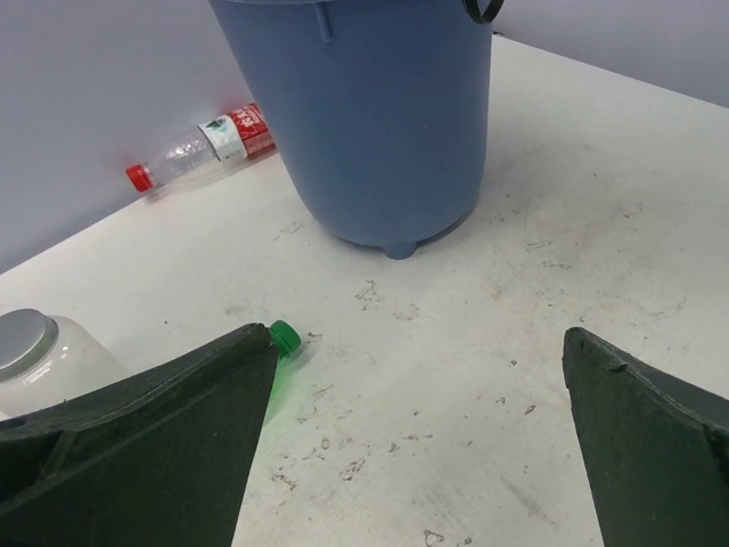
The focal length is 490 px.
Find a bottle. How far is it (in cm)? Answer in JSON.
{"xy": [215, 148], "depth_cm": 61.4}
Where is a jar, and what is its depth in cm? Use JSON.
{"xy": [38, 364], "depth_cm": 32.7}
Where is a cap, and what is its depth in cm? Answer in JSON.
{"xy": [14, 341], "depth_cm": 32.7}
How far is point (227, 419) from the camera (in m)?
0.115
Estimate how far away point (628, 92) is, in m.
0.684
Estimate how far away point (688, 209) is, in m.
0.526
